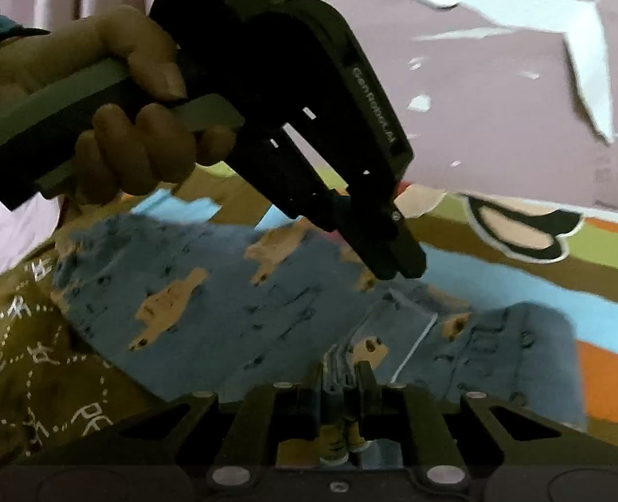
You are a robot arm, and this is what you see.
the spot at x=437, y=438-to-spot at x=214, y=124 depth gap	8.3 centimeters
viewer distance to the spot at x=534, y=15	32.8 centimeters
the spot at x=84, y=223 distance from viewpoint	42.8 centimeters
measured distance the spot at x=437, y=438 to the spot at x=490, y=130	47.0 centimeters
